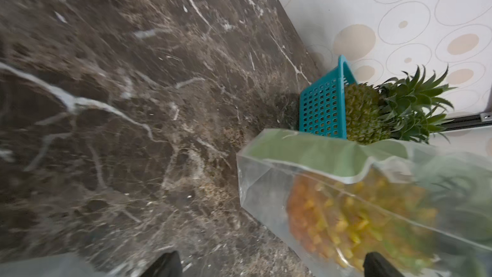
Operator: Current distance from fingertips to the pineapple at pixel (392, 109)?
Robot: 0.362m
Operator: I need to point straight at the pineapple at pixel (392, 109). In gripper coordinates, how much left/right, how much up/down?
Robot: 0.212m to the right, 0.030m down
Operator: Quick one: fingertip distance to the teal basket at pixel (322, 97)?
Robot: 0.358m
